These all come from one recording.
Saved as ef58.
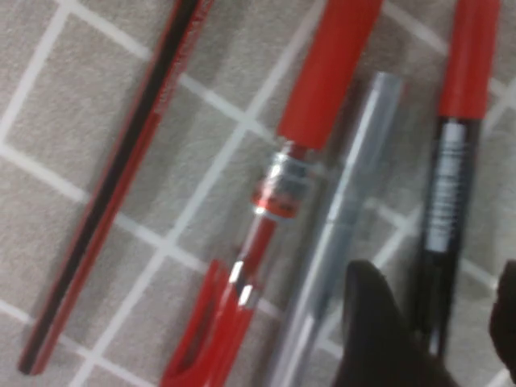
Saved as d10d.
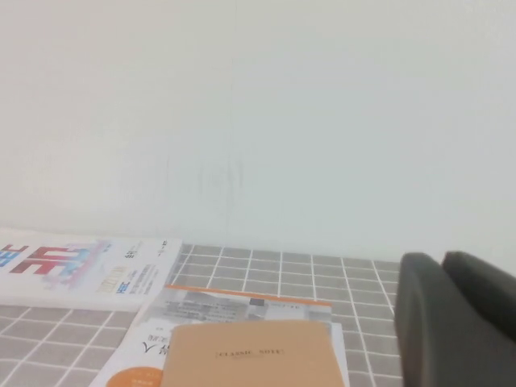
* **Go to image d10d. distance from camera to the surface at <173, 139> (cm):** 65.7
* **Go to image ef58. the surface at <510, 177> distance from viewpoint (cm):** 12.6
